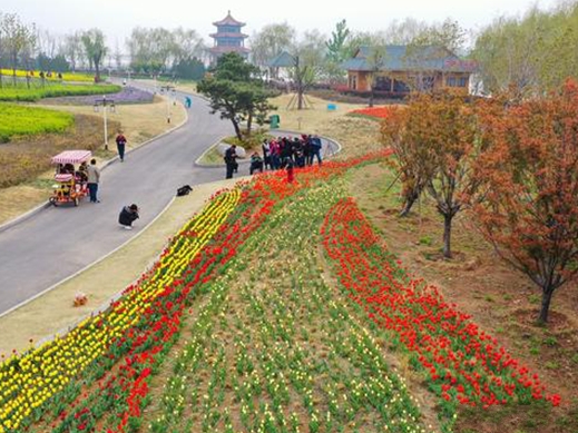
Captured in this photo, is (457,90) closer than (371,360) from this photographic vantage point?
No

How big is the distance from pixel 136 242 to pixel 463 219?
10694mm

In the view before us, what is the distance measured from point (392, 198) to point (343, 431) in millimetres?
13906

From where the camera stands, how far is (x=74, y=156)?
23.4m

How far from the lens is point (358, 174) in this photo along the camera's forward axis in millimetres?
25603

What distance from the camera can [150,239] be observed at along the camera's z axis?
18615mm

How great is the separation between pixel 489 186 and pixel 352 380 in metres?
6.02

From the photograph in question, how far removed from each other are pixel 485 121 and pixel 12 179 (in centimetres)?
1966

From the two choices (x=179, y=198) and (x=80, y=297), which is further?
(x=179, y=198)

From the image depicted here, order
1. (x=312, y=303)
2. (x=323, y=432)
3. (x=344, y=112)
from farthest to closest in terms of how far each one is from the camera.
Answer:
(x=344, y=112)
(x=312, y=303)
(x=323, y=432)

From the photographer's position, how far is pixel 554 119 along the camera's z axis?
11092 millimetres

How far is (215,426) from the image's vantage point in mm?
8734

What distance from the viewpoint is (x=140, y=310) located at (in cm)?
1278

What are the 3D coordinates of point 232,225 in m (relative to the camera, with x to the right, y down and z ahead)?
(-1.80, 0.28, 18.20)

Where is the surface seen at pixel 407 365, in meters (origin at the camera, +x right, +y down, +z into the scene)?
(2.09, 2.64, 9.99)

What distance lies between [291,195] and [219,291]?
308 inches

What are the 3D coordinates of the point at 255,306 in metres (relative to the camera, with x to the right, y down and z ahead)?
(-0.72, 1.96, 12.43)

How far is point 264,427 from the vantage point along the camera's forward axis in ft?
27.9

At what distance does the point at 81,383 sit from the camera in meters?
10.3

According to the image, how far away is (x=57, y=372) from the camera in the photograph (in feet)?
35.7

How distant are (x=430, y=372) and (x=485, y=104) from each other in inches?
330

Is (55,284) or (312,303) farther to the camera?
(55,284)

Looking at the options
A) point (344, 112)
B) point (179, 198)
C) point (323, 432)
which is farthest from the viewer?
point (344, 112)
